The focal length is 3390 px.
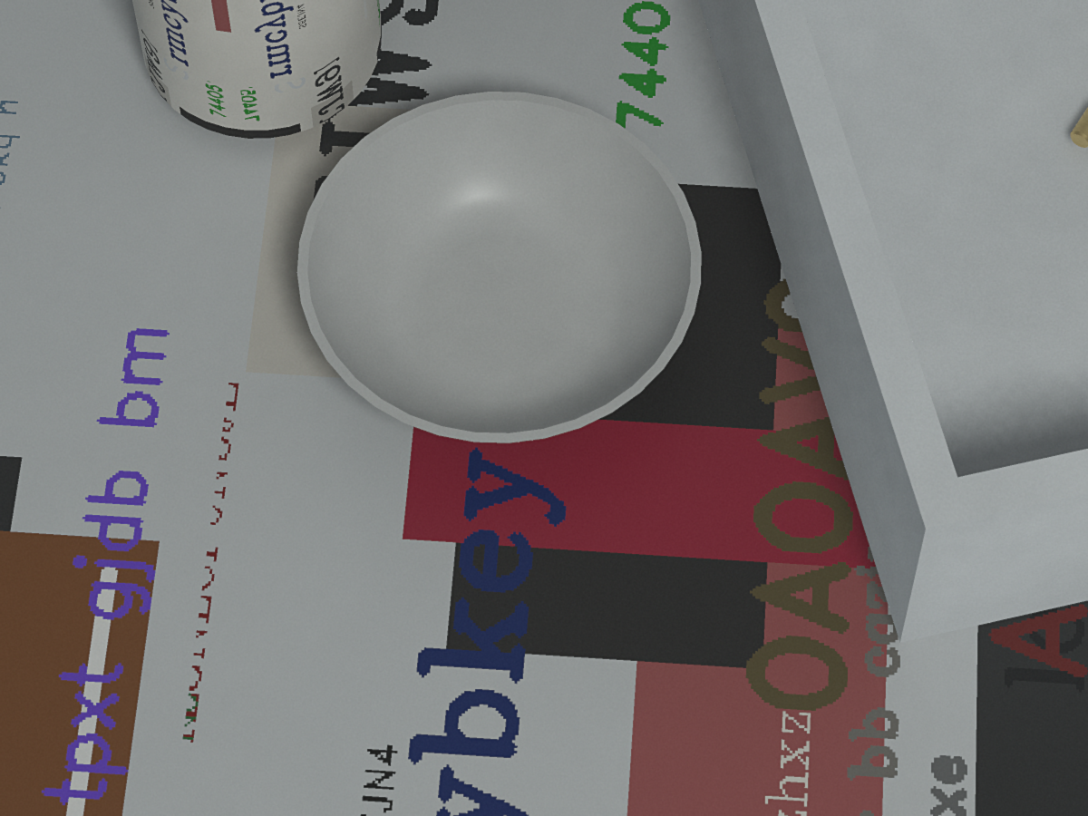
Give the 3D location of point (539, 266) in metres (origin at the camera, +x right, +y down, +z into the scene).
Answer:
(-0.001, -0.042, 1.005)

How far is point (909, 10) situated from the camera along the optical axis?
3.435 feet

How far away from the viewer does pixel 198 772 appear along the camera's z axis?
93.6 cm

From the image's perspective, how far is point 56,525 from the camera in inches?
38.22

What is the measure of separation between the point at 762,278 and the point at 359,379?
0.13 metres

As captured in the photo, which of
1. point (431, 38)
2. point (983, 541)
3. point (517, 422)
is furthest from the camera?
point (431, 38)

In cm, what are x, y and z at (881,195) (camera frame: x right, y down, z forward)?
(10.1, -6.4, 101.7)

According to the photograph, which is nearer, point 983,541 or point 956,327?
point 983,541

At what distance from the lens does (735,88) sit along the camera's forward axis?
1022mm

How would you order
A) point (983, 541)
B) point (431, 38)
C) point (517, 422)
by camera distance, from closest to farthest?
point (983, 541)
point (517, 422)
point (431, 38)

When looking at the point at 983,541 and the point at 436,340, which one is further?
the point at 436,340

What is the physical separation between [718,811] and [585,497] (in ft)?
0.34

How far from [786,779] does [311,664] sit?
0.14 meters

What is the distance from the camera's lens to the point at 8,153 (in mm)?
1028

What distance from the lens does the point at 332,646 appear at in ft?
3.13

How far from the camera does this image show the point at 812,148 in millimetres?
940

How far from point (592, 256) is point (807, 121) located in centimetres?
9.2

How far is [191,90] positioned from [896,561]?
25.5 centimetres

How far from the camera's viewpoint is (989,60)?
103.8cm

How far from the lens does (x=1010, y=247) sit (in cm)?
100.8

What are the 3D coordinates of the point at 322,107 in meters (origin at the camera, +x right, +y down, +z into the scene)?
(-0.067, -0.090, 1.018)

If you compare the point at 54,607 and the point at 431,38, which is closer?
the point at 54,607

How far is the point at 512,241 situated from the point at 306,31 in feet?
0.29
